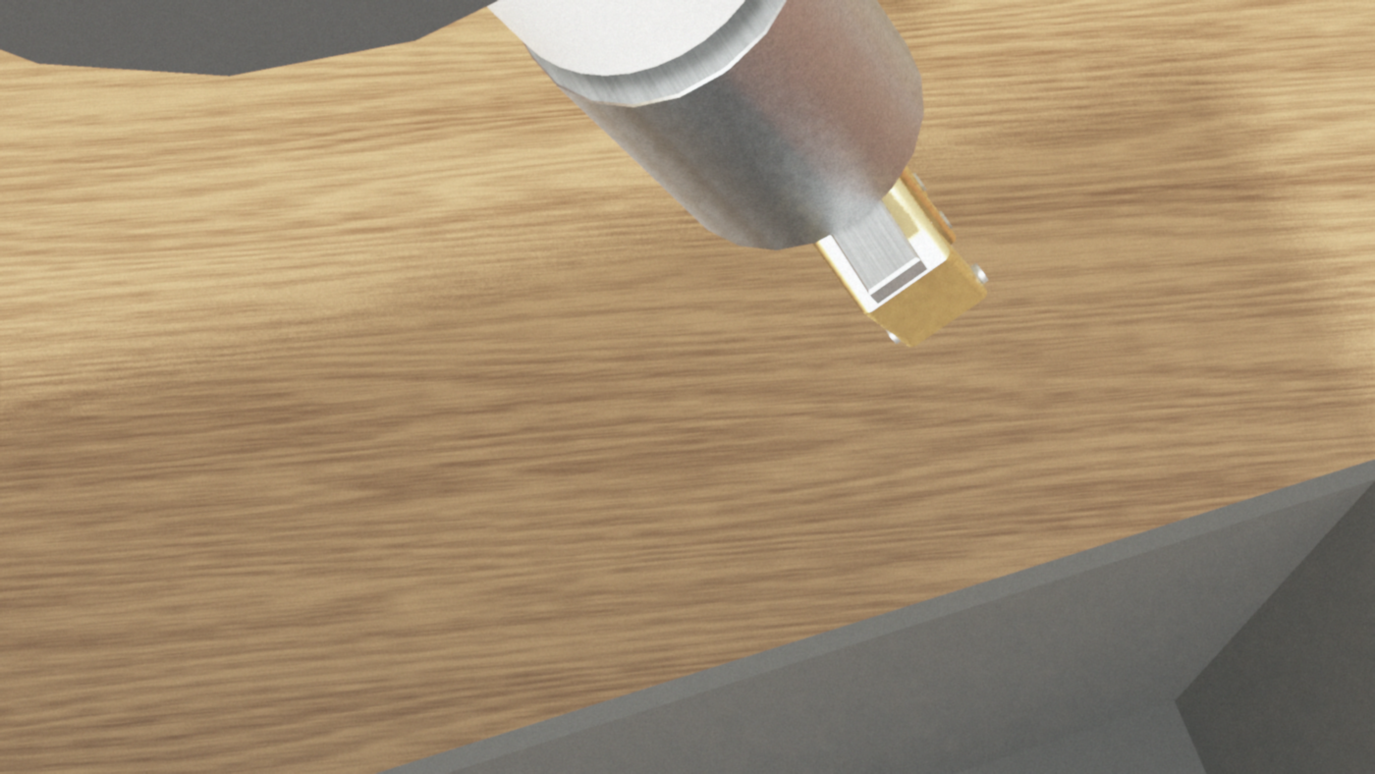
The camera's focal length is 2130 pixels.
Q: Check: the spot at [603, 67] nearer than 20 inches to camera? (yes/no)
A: Yes
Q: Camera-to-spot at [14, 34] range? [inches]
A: Roughly 9.6 inches
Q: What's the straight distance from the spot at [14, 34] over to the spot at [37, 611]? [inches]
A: Roughly 14.9 inches
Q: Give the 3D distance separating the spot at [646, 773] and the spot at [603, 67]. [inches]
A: Roughly 7.3 inches
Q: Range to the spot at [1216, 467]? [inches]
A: Roughly 24.6 inches
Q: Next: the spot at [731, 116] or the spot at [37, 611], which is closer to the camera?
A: The spot at [731, 116]
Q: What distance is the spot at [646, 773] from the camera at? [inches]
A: Roughly 18.2 inches
